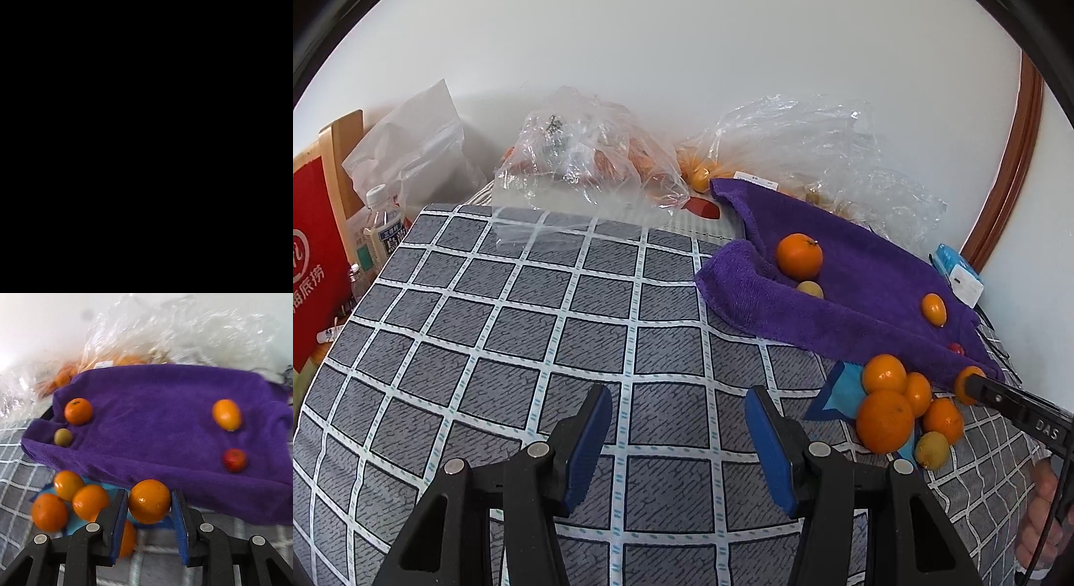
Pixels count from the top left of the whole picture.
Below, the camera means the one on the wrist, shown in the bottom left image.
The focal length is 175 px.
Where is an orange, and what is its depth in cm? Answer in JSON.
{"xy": [149, 501], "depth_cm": 10.3}
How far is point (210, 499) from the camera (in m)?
0.135
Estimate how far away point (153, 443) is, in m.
0.201
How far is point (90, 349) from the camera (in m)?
0.348
